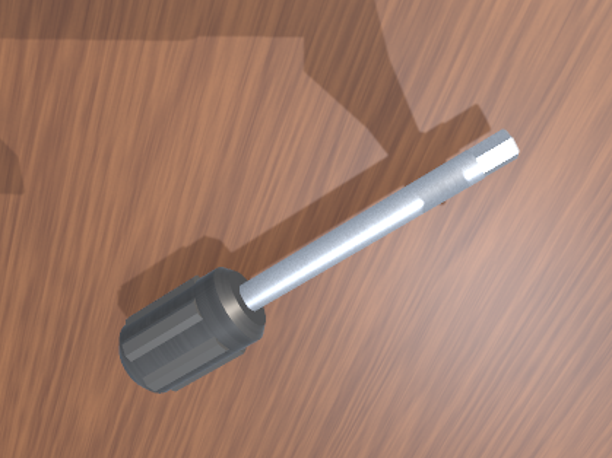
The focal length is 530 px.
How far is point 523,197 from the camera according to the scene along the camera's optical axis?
15.5 centimetres

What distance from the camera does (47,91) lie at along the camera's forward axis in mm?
153

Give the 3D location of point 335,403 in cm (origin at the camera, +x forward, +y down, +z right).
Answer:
(17.7, 5.9, 1.0)

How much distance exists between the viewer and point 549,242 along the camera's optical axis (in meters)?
0.159

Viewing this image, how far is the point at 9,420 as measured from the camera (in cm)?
18.5

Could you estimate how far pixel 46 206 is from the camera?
0.163 m

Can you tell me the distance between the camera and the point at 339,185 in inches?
6.17

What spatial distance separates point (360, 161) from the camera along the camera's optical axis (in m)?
0.155

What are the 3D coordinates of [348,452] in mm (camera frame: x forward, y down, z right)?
(182, 79, 15)

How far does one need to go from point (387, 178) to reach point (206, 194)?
0.053 m

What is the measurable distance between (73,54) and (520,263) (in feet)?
0.465

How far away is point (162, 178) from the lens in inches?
6.24
